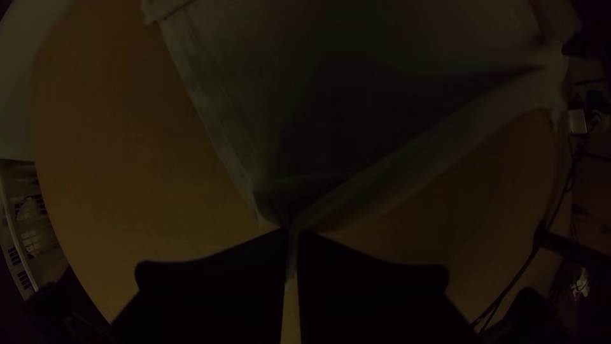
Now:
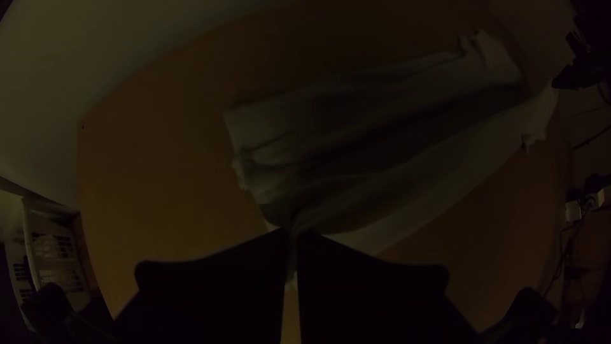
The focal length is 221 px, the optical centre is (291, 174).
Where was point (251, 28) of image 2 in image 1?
out of view
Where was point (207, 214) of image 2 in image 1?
[118, 67]
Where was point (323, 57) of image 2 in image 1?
out of view
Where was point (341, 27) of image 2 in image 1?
out of view
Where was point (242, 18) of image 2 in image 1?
out of view
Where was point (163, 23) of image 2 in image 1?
out of view
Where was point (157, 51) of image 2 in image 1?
out of view
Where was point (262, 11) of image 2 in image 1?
out of view
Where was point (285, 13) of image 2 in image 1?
out of view
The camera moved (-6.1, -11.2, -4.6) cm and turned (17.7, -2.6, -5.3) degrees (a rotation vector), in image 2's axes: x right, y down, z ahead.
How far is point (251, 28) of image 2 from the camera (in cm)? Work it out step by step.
Match in image 1: out of view, so can't triangulate
Estimated depth ~ 29.1 cm
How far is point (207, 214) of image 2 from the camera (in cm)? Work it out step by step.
Match in image 1: (118, 67)
Lens distortion: too large to triangulate
Estimated depth ~ 22.4 cm
